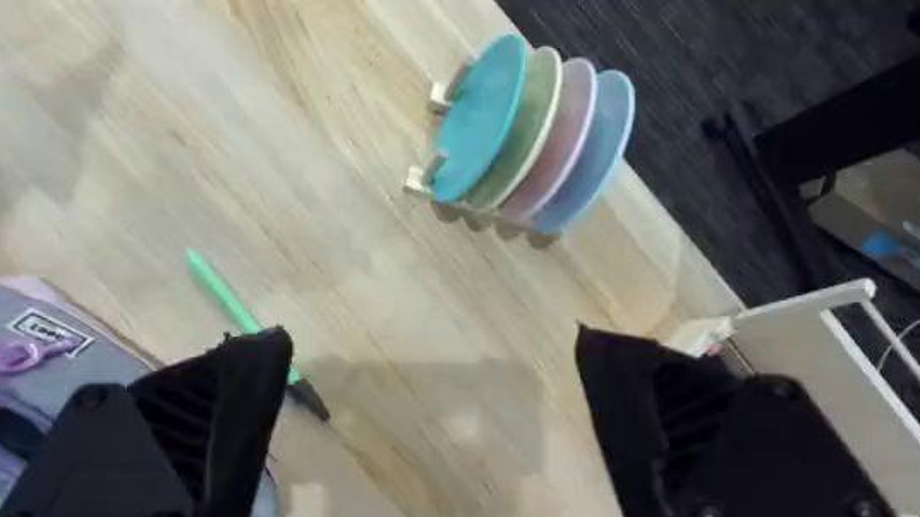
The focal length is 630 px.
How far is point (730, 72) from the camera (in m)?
1.587
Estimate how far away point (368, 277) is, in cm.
44.9
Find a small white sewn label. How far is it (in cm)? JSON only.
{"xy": [35, 325], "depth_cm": 34.7}
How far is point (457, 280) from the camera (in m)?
0.463
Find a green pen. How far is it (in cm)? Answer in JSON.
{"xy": [302, 392], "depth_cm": 42.3}
